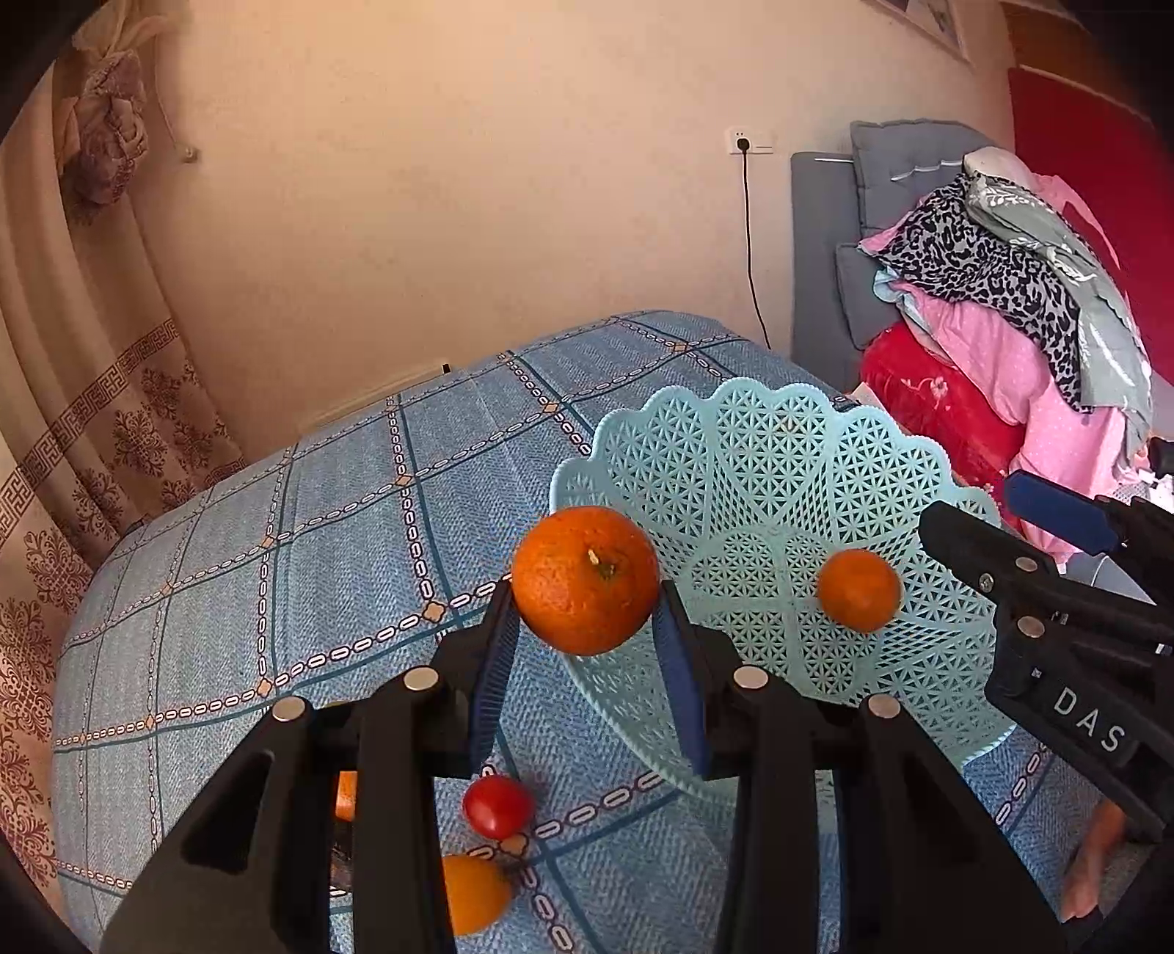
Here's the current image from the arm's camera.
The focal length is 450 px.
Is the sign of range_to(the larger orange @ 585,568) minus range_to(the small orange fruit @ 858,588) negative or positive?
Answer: negative
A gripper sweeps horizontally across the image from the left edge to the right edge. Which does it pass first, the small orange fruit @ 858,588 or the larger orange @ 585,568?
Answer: the larger orange
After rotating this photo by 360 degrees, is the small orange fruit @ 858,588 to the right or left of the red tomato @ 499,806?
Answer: right
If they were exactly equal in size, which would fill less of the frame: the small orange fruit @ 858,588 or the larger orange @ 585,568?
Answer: the small orange fruit
